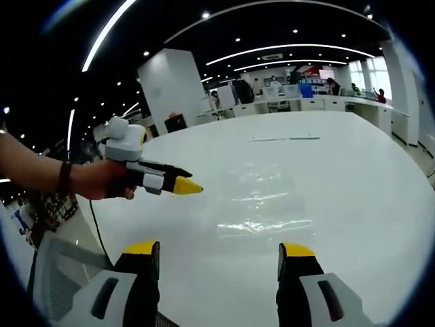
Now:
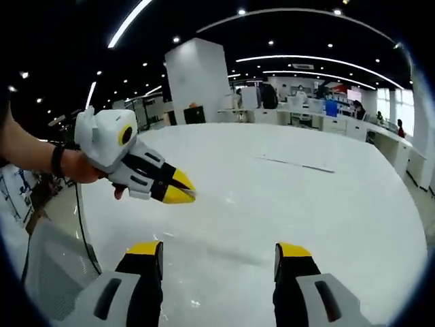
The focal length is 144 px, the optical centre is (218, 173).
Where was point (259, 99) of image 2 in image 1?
[235, 96]
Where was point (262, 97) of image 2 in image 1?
[238, 94]
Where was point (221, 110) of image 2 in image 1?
[200, 113]
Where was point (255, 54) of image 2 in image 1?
[224, 53]
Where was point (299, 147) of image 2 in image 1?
[283, 127]
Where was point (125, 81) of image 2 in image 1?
[102, 104]
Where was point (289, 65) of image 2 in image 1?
[258, 59]
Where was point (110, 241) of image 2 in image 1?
[124, 244]
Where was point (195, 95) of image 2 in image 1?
[173, 104]
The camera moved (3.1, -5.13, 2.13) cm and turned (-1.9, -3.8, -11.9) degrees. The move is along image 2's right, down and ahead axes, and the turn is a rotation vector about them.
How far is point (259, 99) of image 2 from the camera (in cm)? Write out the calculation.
In image 1: (235, 96)
Lens distortion: too large to triangulate
Depth by eye ~ 213.0 cm
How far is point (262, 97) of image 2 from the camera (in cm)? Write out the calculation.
In image 1: (238, 94)
Lens distortion: too large to triangulate
Depth by eye ~ 209.0 cm
